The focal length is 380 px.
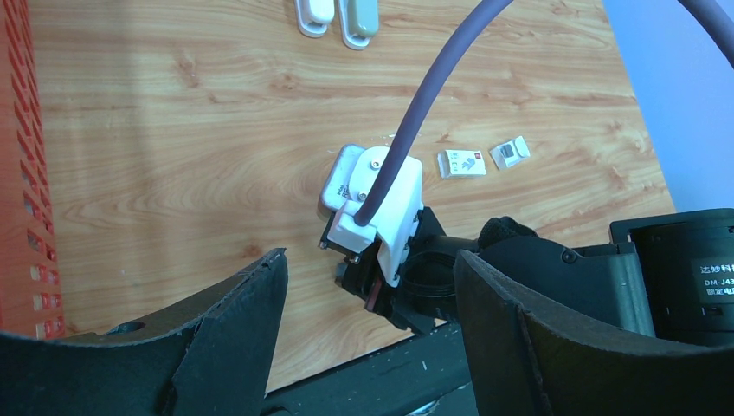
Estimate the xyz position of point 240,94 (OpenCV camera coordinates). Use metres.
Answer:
(-0.124, -0.109, 0.347)

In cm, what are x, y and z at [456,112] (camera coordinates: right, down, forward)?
(10.5, -12.6, 47.5)

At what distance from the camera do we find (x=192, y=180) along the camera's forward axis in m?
0.312

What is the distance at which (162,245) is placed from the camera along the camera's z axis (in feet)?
0.953

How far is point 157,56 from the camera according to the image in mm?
320

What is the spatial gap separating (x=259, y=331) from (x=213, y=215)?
229 mm

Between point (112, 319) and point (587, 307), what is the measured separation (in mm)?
299

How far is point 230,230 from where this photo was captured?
1.039 feet

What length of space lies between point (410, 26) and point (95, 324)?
450mm

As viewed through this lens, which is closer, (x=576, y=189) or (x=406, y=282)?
(x=406, y=282)

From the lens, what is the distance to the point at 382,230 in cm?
18.9

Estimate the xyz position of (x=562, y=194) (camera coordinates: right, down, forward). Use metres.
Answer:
(0.273, -0.025, 0.539)

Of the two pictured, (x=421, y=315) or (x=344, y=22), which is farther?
(x=344, y=22)

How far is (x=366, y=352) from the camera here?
348mm

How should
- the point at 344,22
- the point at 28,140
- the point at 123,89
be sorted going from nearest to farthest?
the point at 28,140
the point at 123,89
the point at 344,22

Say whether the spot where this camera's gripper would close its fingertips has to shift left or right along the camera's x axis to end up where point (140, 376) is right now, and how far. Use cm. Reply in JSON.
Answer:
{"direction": "left", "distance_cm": 3.3}

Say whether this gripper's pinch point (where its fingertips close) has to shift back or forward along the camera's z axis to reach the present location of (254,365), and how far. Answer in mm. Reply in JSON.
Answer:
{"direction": "back", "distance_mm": 43}

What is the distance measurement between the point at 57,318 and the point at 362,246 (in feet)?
0.665

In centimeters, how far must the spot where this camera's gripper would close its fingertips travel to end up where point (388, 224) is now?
4.4

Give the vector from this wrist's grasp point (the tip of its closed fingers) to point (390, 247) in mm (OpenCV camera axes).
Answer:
(10, 2, 50)

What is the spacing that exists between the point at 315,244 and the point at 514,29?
0.474 meters

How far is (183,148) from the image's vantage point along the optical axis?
12.35 inches

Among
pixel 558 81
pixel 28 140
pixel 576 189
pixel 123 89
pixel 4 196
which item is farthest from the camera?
pixel 558 81

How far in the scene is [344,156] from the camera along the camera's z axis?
194 millimetres

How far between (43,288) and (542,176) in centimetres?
53.7

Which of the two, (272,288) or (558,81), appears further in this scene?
(558,81)

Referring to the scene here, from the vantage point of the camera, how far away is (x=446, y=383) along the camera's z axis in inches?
14.77
